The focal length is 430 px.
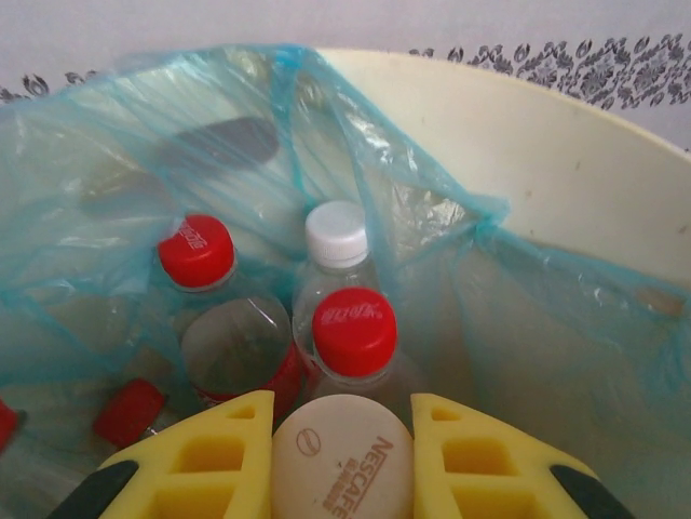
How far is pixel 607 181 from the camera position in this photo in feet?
0.495

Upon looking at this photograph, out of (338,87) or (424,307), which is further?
(424,307)

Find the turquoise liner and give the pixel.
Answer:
(131, 162)

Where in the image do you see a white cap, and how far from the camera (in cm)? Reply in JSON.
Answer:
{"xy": [336, 234], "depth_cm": 18.3}

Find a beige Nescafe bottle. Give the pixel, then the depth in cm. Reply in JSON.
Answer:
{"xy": [342, 438], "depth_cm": 7.2}

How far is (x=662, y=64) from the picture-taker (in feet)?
1.275

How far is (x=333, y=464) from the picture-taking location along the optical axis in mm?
65

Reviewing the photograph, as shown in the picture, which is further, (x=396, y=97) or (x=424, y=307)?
(x=424, y=307)

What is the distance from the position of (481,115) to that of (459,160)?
2.0 cm

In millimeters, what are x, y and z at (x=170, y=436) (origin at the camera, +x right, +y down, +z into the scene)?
(-28, 29, 71)

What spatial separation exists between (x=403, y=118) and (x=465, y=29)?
193mm

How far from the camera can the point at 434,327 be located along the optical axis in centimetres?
21.3

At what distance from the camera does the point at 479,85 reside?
169 mm

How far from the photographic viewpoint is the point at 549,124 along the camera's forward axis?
6.34 inches

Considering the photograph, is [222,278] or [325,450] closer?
[325,450]

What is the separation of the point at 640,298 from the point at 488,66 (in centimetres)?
26.6

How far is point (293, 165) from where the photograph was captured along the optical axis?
0.625 ft

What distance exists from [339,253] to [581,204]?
0.316 feet

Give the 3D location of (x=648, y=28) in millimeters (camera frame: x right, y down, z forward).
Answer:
(263, -198, 356)

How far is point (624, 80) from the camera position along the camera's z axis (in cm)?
39.2
